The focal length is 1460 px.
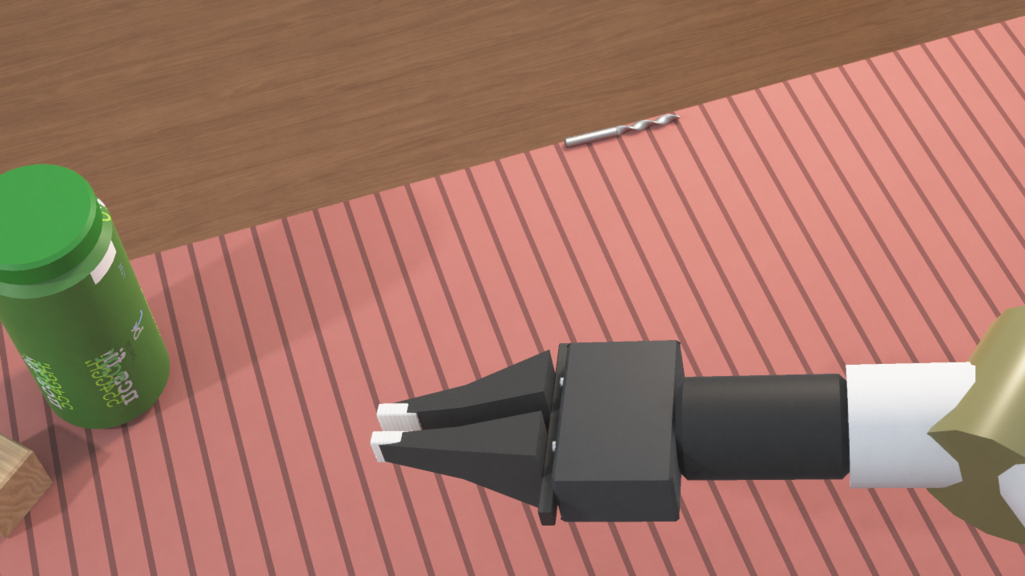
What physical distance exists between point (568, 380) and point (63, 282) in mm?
236

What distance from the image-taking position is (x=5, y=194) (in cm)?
67.2

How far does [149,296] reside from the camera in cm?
81.5

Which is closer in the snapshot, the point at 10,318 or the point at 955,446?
the point at 955,446

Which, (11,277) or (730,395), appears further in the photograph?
(11,277)

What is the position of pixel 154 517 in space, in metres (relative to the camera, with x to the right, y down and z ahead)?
(-0.181, 0.116, 0.736)

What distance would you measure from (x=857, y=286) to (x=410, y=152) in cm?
114.6

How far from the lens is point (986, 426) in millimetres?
546

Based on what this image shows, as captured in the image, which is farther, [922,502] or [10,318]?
[922,502]

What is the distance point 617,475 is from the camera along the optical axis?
58.1 cm

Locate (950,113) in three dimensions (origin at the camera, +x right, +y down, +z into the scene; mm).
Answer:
(263, -105, 873)

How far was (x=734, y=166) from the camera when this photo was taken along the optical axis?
2.804 ft

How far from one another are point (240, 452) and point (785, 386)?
0.306 metres

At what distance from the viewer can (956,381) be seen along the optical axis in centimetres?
57.0

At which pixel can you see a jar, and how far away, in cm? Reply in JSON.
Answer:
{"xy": [75, 300], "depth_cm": 67.3}

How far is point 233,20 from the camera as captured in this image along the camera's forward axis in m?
2.038

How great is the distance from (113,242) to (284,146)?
4.049 feet

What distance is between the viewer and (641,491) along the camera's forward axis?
0.582m
